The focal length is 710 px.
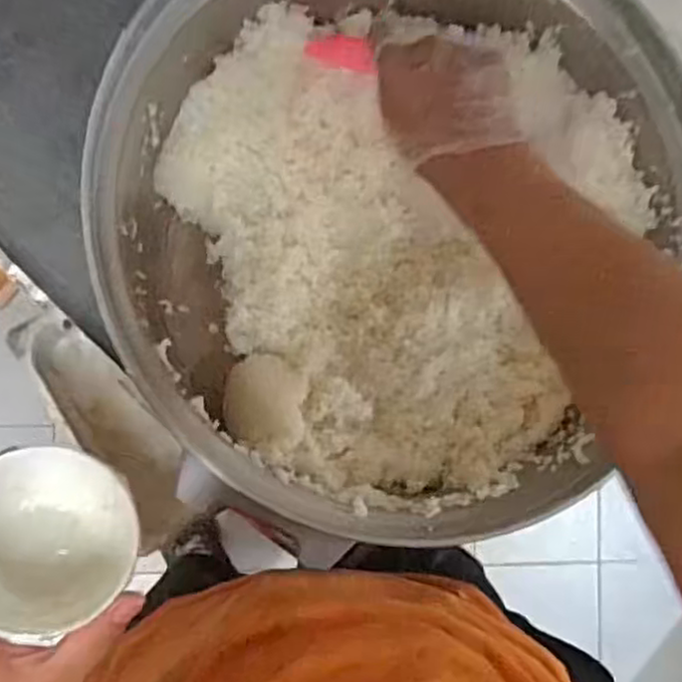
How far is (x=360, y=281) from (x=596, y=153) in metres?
0.215

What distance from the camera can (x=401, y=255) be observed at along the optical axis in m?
0.661

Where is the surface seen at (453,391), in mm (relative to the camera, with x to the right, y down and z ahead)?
(95, 46, 620)

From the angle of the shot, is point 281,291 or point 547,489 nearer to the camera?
point 547,489

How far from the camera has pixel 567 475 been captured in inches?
21.51

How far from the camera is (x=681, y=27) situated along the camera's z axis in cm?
89.7

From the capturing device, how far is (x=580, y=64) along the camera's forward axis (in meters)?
0.633

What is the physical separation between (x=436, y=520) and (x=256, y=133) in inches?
14.22

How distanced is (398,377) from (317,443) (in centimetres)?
9.6

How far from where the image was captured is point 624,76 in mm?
631

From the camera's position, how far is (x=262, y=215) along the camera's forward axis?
0.657 m

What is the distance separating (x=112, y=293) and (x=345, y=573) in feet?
0.856

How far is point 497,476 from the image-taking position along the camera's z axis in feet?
1.854

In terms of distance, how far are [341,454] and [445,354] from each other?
0.126 metres

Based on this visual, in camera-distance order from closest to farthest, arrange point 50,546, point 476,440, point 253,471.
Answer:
point 50,546, point 253,471, point 476,440

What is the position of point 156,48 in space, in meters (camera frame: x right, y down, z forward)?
(-0.132, -0.204, 0.523)

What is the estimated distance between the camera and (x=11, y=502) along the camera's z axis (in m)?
0.360

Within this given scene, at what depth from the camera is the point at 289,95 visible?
0.630 meters

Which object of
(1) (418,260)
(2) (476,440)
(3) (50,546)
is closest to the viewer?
(3) (50,546)

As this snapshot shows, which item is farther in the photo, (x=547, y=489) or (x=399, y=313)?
(x=399, y=313)

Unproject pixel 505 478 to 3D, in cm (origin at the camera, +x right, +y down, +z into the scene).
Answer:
(12.7, 10.9, 56.0)

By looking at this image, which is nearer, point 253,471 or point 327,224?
point 253,471

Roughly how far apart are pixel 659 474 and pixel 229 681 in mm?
246
